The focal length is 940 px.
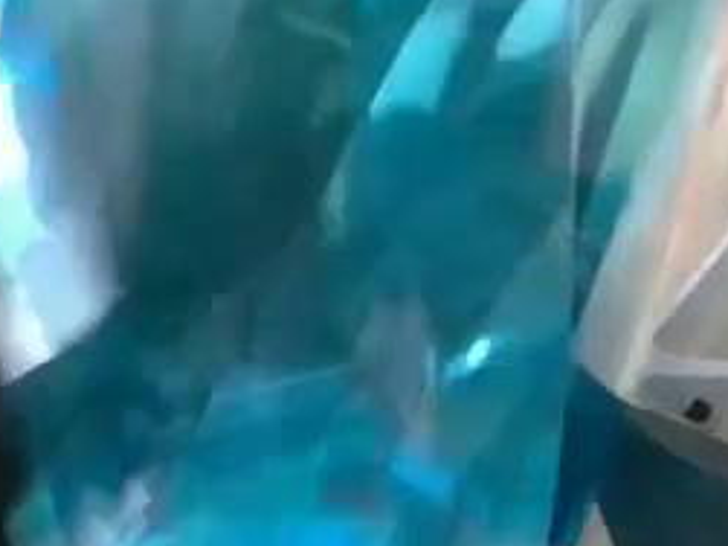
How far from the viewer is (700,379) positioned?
1.480 m

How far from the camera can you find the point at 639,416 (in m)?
0.107

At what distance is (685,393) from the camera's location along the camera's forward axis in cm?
150.5

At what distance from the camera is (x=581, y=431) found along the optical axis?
0.101 meters
